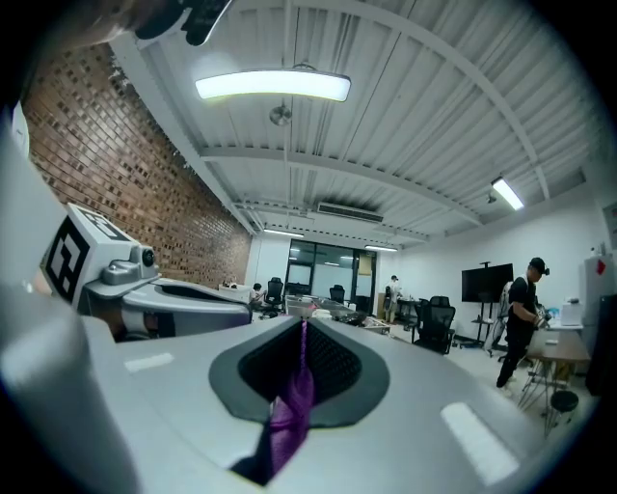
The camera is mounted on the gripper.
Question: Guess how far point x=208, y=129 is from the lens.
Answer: 155.8 cm

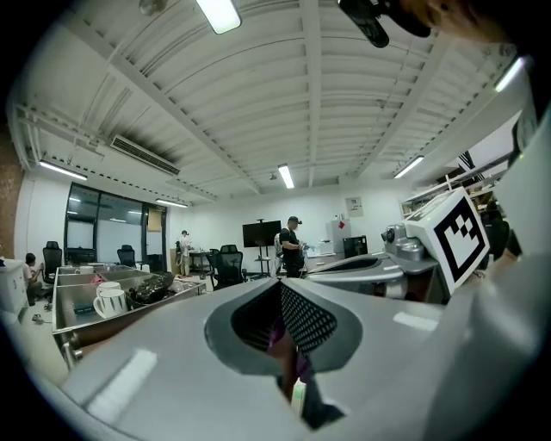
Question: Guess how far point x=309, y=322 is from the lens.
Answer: 6.3 cm

